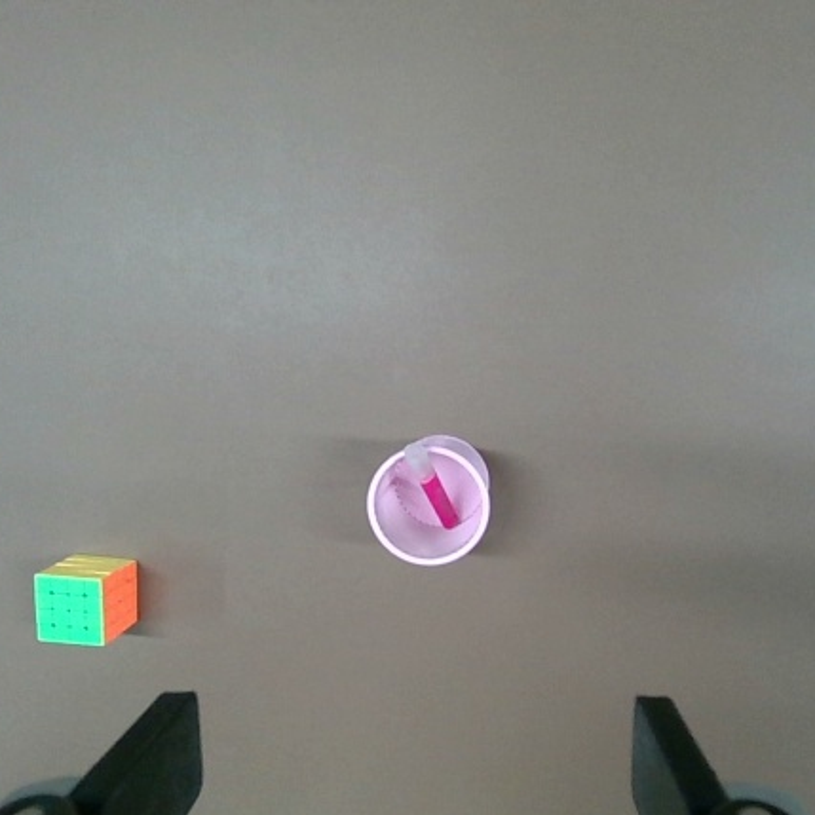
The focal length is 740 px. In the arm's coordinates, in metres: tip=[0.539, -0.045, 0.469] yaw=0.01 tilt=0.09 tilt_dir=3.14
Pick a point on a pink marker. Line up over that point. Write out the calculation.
Pink marker: at (416, 456)
Going straight down, the gripper lands at: (501, 488)
Error right in the picture ≈ -0.056 m
Error up in the picture ≈ 0.036 m
Picture right, in the arm's axes = (cos(yaw), sin(yaw)) = (cos(0.01), sin(0.01)) = (1.000, 0.010)
Picture up, in the arm's axes = (-sin(yaw), cos(yaw)) = (-0.010, 1.000)
Move = error right · picture right + error up · picture up = -0.056 · (1.000, 0.010) + 0.036 · (-0.010, 1.000) = (-0.056, 0.035) m
New position = tip + move = (0.539, -0.045) + (-0.056, 0.035) = (0.483, -0.010) m
Length of the move = √((-0.056)² + 0.035²) = 0.066 m
Lined up to begin with (within 0.02 m)? 0.066 ≥ 0.02, so no
